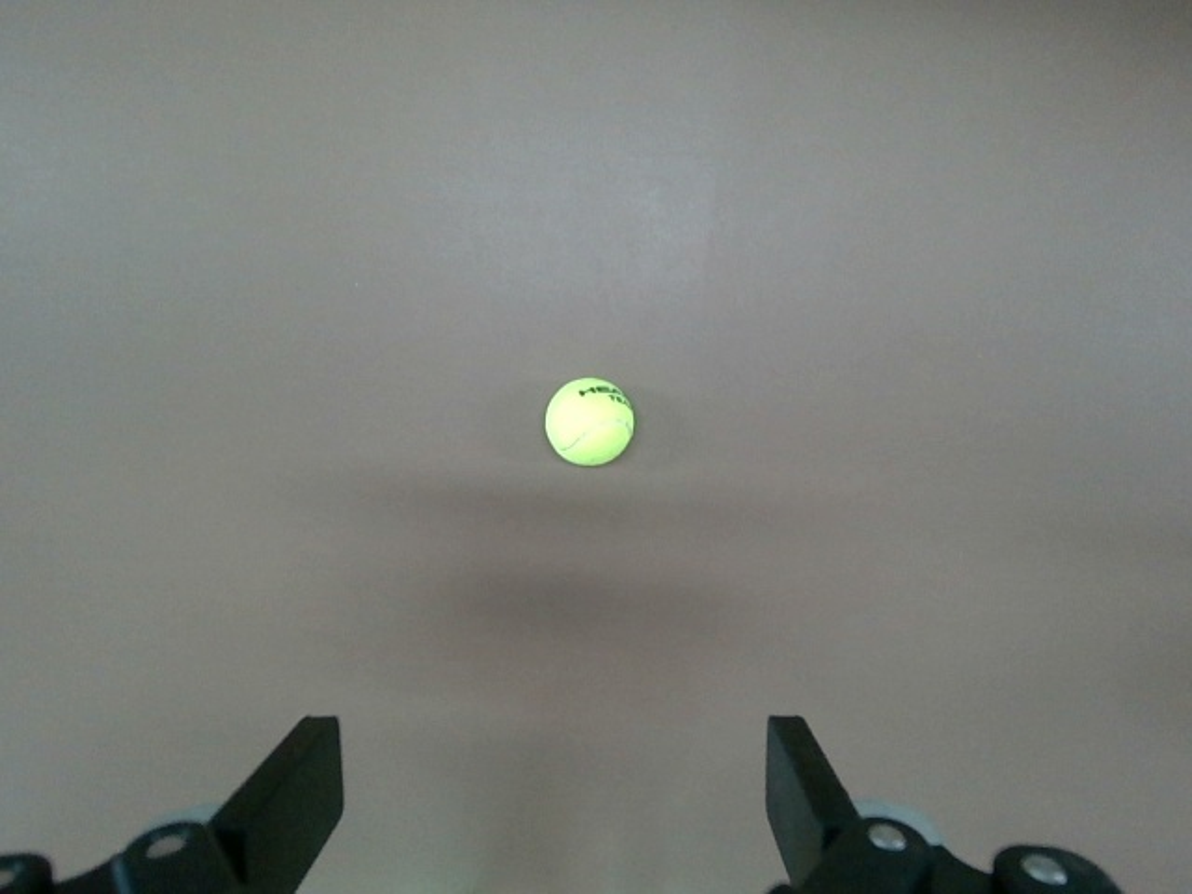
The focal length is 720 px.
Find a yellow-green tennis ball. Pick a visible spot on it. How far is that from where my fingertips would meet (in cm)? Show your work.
Where the fingertips would meet: at (556, 728), depth ≈ 16.4 cm
Yellow-green tennis ball: at (589, 410), depth ≈ 51.8 cm
Ahead = object depth - fingertip depth = 51.8 - 16.4 = 35.4 cm
Right of the fingertips ≈ 0.2 cm
Down from the fingertips ≈ -9.4 cm
Straight-line distance = sqrt(ahead^2 + right^2 + down^2) = sqrt(35.4^2 + 0.2^2 + (-9.4)^2) = 36.6 cm
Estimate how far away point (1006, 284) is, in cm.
55.4
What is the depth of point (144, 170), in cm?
54.5
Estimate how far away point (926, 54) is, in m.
0.526
